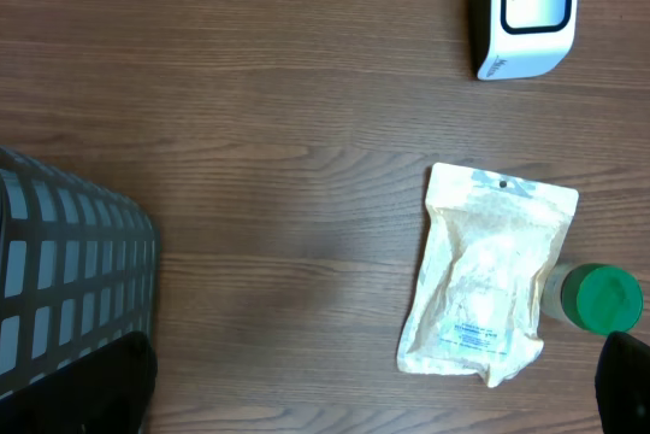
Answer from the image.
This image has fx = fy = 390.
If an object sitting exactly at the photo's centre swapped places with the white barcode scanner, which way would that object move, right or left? right
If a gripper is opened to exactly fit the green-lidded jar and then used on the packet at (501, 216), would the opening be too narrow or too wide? too narrow
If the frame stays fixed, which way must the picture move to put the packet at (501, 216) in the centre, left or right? left
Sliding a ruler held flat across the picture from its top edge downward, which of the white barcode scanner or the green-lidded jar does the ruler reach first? the white barcode scanner
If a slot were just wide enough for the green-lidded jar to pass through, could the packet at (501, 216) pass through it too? no
